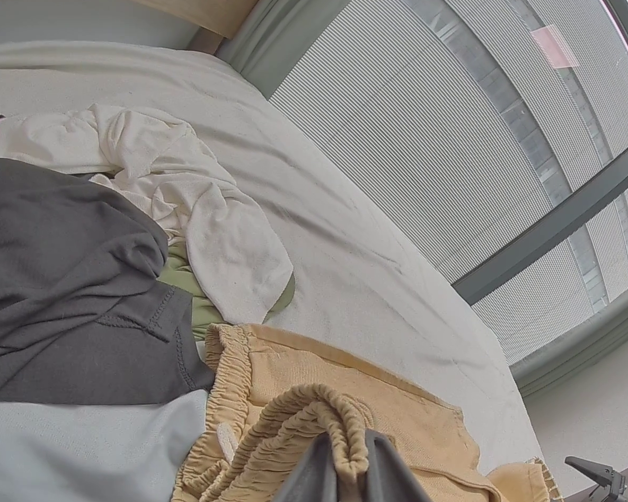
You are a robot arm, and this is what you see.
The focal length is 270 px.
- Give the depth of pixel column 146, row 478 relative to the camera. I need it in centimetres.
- 10.9 cm
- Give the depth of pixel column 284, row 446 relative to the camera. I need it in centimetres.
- 8.4 cm
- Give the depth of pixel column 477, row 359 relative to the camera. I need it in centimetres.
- 74.5 cm
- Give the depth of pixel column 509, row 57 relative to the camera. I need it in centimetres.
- 88.2 cm
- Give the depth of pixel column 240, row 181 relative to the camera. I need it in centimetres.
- 43.9 cm
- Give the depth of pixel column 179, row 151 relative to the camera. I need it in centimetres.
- 26.9 cm
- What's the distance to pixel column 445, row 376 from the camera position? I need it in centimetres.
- 49.3 cm
